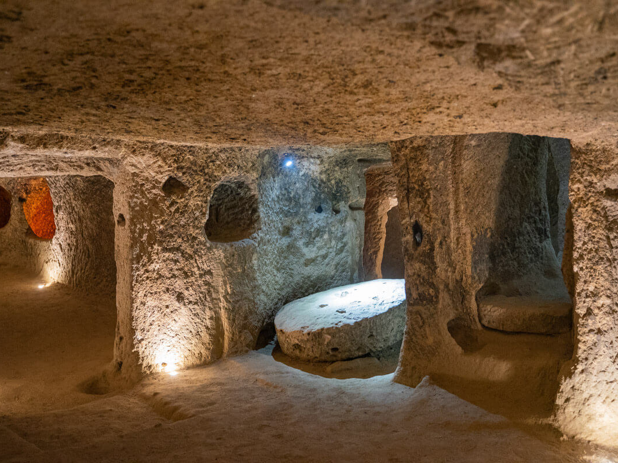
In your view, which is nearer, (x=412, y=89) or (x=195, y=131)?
(x=412, y=89)

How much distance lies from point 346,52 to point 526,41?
1.69 feet

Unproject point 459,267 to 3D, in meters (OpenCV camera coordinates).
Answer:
(1.08, 0.26, 3.49)

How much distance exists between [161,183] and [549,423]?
3.35 metres

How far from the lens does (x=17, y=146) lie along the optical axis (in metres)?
3.23

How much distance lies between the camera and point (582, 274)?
8.54 ft

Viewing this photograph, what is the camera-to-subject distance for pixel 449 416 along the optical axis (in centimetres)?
292

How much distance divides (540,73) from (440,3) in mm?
585

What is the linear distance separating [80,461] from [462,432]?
1.99m

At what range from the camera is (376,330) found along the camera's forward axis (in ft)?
15.7

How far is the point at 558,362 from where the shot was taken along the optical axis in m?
2.88

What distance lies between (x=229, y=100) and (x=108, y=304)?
18.8 ft

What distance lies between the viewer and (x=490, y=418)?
2.83 metres

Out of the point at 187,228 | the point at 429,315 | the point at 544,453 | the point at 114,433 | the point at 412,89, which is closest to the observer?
the point at 412,89

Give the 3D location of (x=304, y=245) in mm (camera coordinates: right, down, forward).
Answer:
(-46, 163, 5579)

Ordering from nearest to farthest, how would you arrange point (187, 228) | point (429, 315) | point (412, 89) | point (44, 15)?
point (44, 15)
point (412, 89)
point (429, 315)
point (187, 228)

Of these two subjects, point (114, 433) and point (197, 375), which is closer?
point (114, 433)

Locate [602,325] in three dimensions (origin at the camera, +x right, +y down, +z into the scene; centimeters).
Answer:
(152, 49, 252)

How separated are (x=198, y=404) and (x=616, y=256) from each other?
2775mm

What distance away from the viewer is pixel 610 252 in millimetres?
2457

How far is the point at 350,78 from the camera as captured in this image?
1.79 meters

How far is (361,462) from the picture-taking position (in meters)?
2.43
